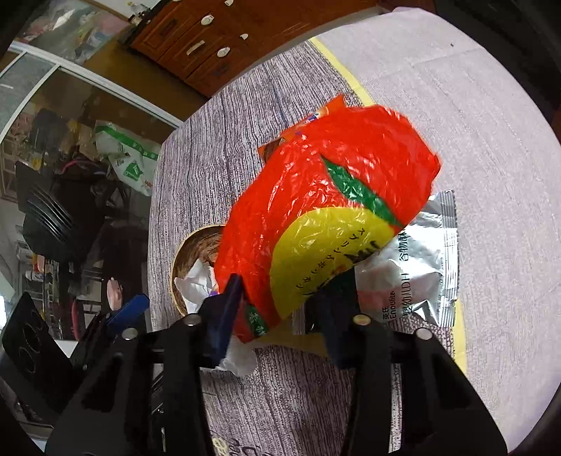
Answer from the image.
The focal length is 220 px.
Who's farther from the camera here, the surface at column 283, row 100 or the large red snack bag near column 329, row 196?
The surface at column 283, row 100.
Of the surface at column 216, row 300 and the silver foil packet near column 417, row 266, which one is farther from the camera?
The silver foil packet near column 417, row 266.
Estimate the camera's range to the surface at column 214, row 237.
Approx. 17.8 cm.
Please report the distance between the lens and the surface at column 393, row 197.
Approx. 10.0 cm.
